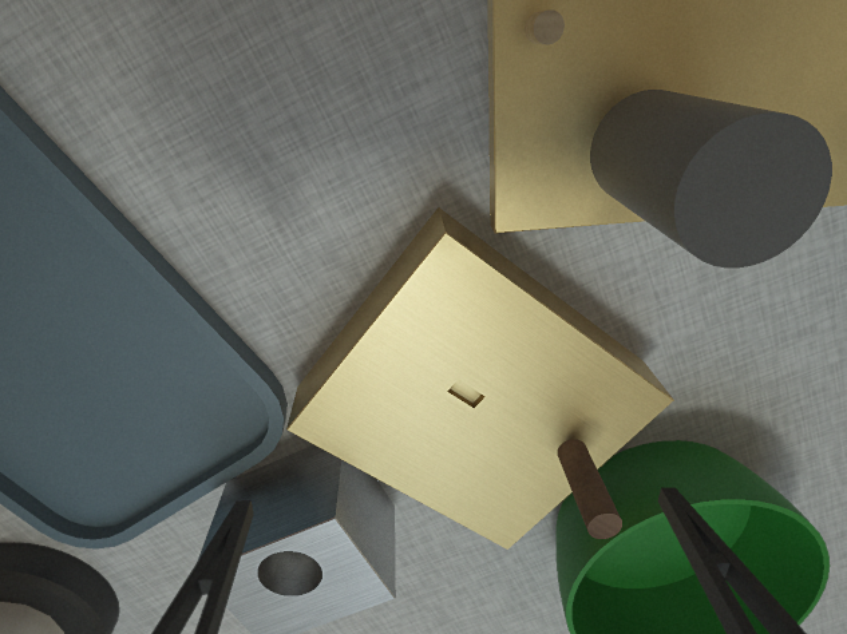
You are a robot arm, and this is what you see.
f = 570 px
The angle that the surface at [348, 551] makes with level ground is 1°.
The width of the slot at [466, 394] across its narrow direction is 0.7 cm.
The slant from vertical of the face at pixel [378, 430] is 90°.
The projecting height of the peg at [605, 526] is 4.2 cm.
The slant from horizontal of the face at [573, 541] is 83°.
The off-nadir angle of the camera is 26°.
